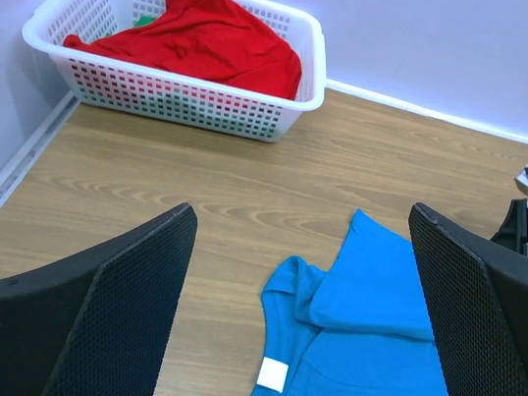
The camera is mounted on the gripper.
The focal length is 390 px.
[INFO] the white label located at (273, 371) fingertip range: 0.27 metres
